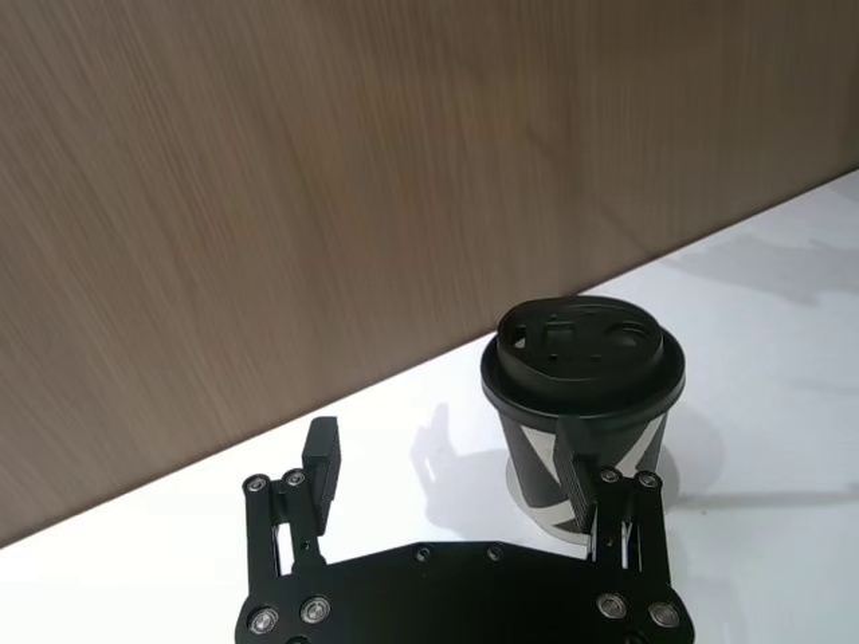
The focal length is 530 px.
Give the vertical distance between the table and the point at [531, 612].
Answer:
About 167 millimeters.
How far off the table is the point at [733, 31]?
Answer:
About 191 millimeters.
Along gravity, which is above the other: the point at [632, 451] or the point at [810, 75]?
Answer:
The point at [810, 75].
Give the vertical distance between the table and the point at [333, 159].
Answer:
About 182 millimeters.
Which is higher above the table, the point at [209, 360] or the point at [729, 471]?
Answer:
The point at [209, 360].
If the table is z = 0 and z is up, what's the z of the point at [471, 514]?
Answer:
About 0 millimeters.
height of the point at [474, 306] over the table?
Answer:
About 35 millimeters.
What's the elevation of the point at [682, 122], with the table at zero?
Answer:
About 129 millimeters.
